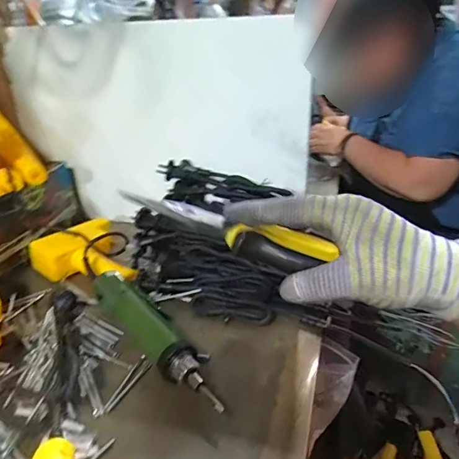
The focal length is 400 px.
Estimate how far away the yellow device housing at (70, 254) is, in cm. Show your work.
Edge pixels: (38, 272), (135, 270)
True size parallel to the image plane ≈ 14.0 cm
Size in pixels = √((135 − 38)² + (272 − 270)²) = 97 px
Distance from the camera = focal length × true size ÷ size in pixels = 400 × 14.0 ÷ 97 = 57.7 cm
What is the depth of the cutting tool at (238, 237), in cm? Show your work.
Edge pixels: (120, 194), (339, 254)
True size parallel to the image plane ≈ 17.2 cm
Size in pixels = √((339 − 120)² + (254 − 194)²) = 227 px
Distance from the camera = focal length × true size ÷ size in pixels = 400 × 17.2 ÷ 227 = 30.3 cm
